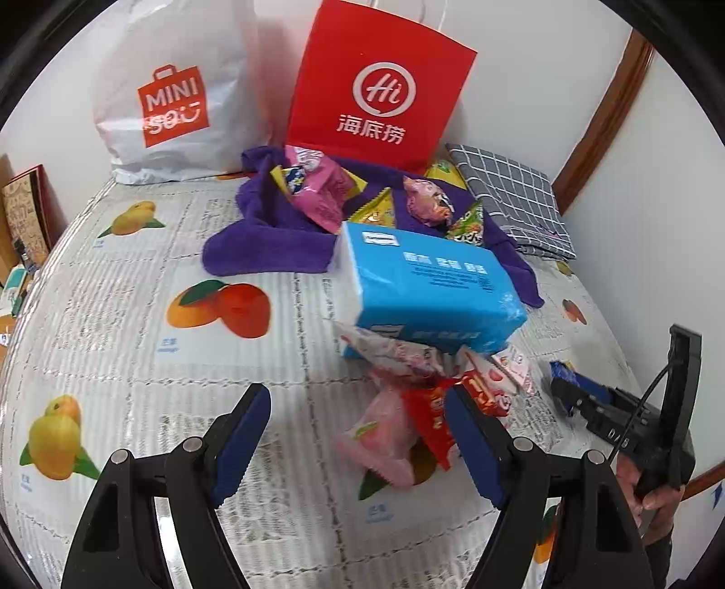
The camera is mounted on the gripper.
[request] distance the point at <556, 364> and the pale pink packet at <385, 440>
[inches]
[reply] 7.7
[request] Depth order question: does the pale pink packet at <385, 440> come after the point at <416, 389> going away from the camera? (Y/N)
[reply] N
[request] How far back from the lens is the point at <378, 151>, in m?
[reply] 0.356
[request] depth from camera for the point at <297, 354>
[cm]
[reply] 18.9
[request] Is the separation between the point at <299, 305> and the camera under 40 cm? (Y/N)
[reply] Y
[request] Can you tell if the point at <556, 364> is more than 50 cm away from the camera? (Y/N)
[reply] N
